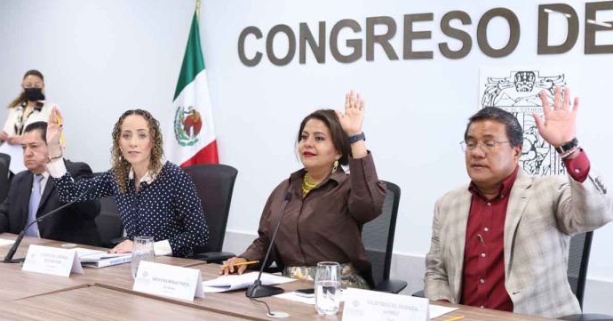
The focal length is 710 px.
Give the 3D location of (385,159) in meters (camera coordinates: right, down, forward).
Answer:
(0.50, -0.01, 4.55)

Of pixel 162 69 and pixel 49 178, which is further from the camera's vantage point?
pixel 162 69

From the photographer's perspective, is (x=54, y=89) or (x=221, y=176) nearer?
(x=221, y=176)

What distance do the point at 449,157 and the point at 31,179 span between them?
92.2 inches

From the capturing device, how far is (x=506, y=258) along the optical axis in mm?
2263

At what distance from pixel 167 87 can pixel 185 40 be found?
40cm

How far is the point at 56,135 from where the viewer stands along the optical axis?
10.5 feet

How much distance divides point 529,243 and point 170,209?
4.95 feet

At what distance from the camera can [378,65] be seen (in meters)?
4.50

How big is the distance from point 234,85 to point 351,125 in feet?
9.26

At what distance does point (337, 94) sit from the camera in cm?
469

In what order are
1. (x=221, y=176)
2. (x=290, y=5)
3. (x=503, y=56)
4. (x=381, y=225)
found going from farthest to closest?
(x=290, y=5) > (x=503, y=56) > (x=221, y=176) > (x=381, y=225)

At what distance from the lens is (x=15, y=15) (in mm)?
6672

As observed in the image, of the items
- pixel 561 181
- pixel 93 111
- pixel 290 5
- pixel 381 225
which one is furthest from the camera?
pixel 93 111

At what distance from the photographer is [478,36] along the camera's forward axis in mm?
4114

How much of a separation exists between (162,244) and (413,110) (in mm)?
2065

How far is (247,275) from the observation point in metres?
2.42

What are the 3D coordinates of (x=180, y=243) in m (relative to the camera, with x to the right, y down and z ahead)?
(-0.52, 0.34, 2.94)

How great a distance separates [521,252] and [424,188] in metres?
2.14

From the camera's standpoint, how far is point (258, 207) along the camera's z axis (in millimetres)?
5140

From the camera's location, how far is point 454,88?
423 centimetres

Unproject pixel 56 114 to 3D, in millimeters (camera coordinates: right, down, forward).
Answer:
(-1140, -211, 3256)

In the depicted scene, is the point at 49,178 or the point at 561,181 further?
the point at 49,178
